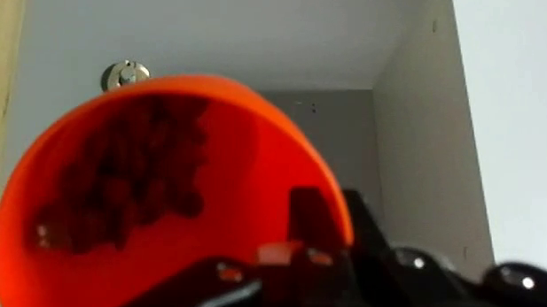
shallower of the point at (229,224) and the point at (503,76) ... the point at (229,224)
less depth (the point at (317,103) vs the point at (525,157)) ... the point at (525,157)
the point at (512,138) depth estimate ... 642mm
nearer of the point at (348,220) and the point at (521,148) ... the point at (348,220)
